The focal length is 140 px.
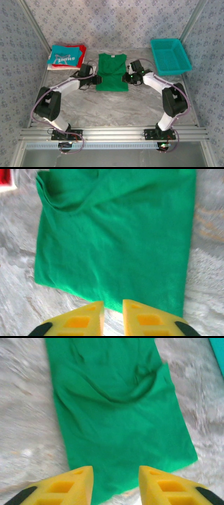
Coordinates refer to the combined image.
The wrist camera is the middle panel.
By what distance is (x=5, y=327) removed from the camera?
41.3cm

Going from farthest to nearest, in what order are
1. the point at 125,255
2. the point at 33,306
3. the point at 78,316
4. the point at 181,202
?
the point at 33,306, the point at 125,255, the point at 181,202, the point at 78,316

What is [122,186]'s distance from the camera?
0.183 meters

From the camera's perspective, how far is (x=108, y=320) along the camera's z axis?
21.6 centimetres

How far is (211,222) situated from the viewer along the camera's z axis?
0.143 metres

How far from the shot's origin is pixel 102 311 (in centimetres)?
8.3

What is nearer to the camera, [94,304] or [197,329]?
[94,304]

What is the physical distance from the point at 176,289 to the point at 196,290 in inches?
0.79

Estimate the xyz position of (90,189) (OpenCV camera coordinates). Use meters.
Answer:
(-0.032, -0.092, 0.208)

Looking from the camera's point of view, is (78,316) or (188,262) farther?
(188,262)

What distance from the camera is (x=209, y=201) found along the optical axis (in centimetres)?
14.4

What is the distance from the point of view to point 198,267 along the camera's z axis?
15.1 centimetres

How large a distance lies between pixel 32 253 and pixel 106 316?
0.226m

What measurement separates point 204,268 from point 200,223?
47mm

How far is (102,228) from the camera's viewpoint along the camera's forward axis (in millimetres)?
197

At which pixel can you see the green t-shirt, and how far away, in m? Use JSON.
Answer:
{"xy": [115, 238], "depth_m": 0.188}

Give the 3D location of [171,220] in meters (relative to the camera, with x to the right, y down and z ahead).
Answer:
(0.066, -0.036, 0.159)

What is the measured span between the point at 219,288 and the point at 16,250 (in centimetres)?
41.7
